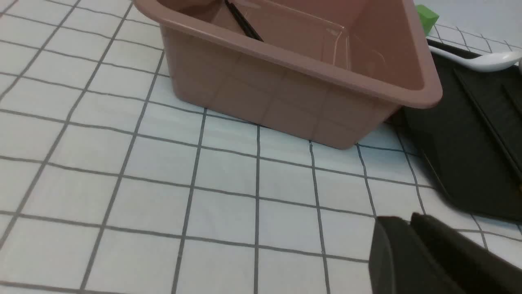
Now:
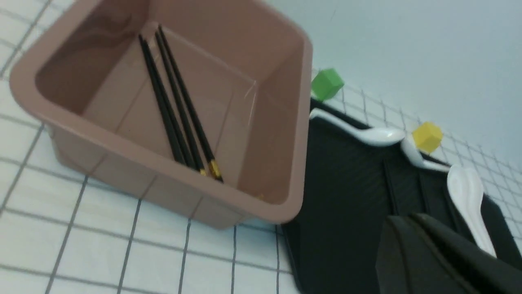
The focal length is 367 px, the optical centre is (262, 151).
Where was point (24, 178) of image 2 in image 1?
[149, 111]
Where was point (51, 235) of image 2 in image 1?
[184, 155]
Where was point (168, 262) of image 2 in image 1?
[299, 176]
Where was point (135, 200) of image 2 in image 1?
[254, 126]
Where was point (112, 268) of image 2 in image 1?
[246, 181]
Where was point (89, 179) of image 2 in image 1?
[208, 111]
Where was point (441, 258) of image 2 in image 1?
on the gripper
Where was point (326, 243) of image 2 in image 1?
[464, 159]
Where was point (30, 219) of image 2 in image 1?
[163, 142]
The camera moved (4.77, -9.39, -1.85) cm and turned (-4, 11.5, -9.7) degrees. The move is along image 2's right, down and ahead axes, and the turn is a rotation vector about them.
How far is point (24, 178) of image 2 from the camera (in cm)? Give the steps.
Same point in image 1: (149, 111)
Lens distortion: small
Corrected for the turn = (149, 111) rotated by (4, -11.5, 9.7) degrees = (72, 53)
Parallax in y = 53 - 178 = -125 px
Pixels from centre = 53 - 151 = -98 px
Depth = (focal length * move down - pixels from centre * move ahead) / parallax = (367 * (-9.39) - (-98) * (-1.85)) / (-125) = (-3446.13 - 181.3) / (-125) = -3627.43 / (-125) = 29.0 cm
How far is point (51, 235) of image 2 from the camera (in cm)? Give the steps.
Same point in image 1: (184, 155)
Lens distortion: small
Corrected for the turn = (184, 155) rotated by (4, -11.5, 9.7) degrees = (105, 108)
Parallax in y = 108 - 235 = -127 px
Pixels from centre = 108 - 151 = -43 px
Depth = (focal length * move down - pixels from centre * move ahead) / parallax = (367 * (-9.39) - (-43) * (-1.85)) / (-127) = (-3446.13 - 79.55) / (-127) = -3525.68 / (-127) = 27.8 cm
